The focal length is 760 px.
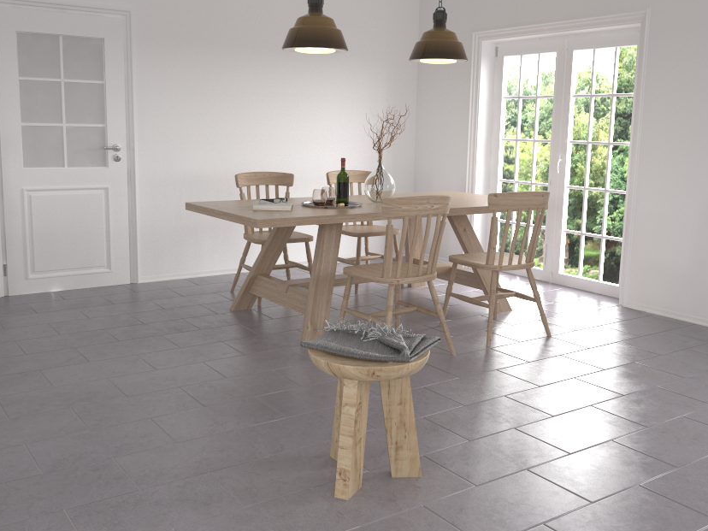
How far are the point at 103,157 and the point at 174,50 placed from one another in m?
0.99

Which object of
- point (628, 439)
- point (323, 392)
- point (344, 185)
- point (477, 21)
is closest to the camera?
point (628, 439)

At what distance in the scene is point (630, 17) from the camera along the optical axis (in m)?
5.27

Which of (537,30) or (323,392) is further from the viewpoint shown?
(537,30)

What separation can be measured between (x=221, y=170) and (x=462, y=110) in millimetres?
2204

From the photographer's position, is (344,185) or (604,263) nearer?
(344,185)

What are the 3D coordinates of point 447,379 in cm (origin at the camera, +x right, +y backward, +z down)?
(47, -385, 57)

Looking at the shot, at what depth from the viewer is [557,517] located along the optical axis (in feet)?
8.23

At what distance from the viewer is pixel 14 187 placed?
211 inches

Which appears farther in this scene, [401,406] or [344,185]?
[344,185]

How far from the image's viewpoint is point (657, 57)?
5.11 m

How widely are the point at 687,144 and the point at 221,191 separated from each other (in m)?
3.54

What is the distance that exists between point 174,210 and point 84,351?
2061 millimetres

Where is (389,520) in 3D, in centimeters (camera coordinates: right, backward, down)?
(11, -247, 82)

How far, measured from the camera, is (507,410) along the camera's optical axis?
3444mm

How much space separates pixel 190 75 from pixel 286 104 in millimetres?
893

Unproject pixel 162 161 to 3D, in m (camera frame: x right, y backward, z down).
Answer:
(-1.50, -5.93, -0.82)

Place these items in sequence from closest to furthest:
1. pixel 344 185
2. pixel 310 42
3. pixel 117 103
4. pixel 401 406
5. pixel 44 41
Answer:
pixel 401 406, pixel 310 42, pixel 344 185, pixel 44 41, pixel 117 103

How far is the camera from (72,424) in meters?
3.19

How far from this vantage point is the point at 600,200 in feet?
19.2

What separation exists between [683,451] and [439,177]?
14.2 ft

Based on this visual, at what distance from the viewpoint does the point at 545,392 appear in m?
3.68

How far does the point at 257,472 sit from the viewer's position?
278cm
